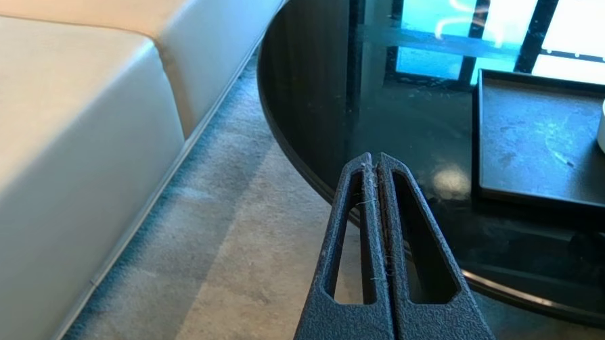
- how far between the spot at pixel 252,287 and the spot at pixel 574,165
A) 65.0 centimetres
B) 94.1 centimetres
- A) 65.0 centimetres
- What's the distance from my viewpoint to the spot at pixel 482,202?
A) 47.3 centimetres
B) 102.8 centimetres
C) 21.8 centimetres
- A) 47.3 centimetres
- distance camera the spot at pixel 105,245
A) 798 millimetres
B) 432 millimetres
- A) 798 millimetres
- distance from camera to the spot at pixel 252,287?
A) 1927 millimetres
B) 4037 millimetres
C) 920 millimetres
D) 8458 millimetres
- C) 920 millimetres
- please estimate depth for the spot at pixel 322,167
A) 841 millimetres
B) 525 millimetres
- B) 525 millimetres
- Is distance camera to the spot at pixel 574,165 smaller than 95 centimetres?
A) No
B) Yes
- B) Yes
